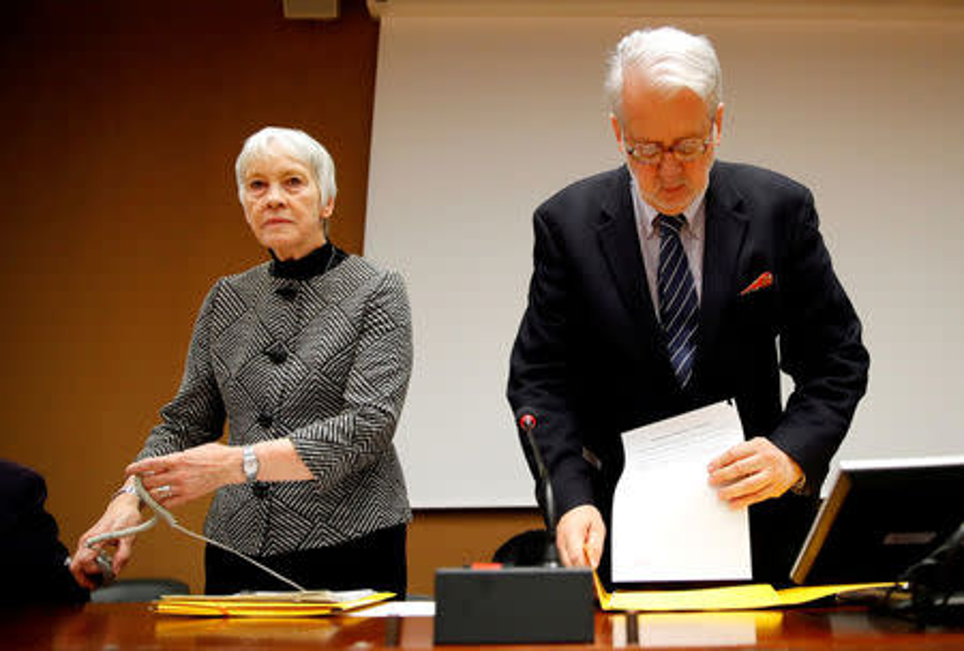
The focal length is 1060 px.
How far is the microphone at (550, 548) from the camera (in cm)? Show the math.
Edges: (527, 412), (554, 567)
Real size parallel to the image plane ≈ 20.3 cm
Size in the image = √((554 − 527)² + (567 − 412)²) = 157 px
Distance from the camera = focal length × real size / size in the image = 1060 × 20.3 / 157 = 137.1 cm
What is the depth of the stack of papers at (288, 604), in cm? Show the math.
Edges: (152, 606), (392, 600)
Real size parallel to the image plane ≈ 34.1 cm
Size in the image = √((392 − 152)² + (606 − 600)²) = 240 px
Distance from the camera = focal length × real size / size in the image = 1060 × 34.1 / 240 = 150.6 cm
